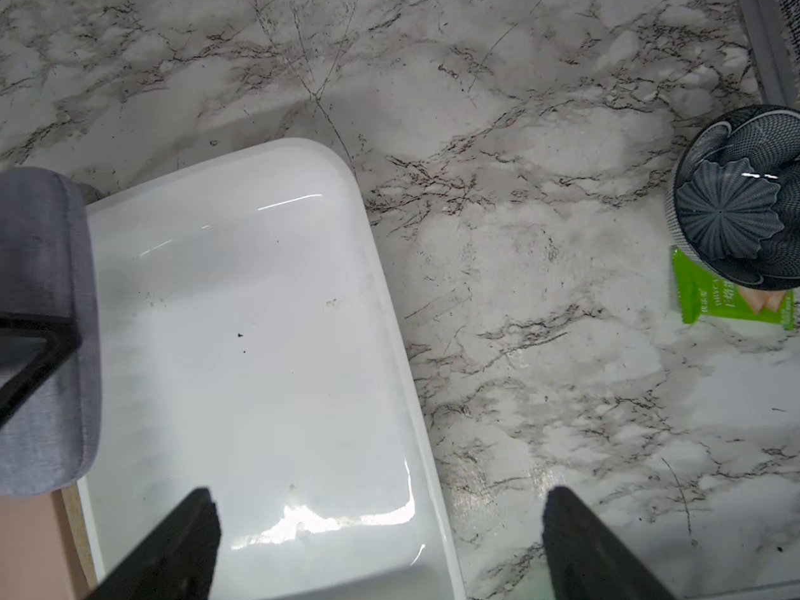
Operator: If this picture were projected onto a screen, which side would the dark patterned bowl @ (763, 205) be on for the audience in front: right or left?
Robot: Right.
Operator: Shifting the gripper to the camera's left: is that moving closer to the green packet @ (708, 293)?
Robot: No.
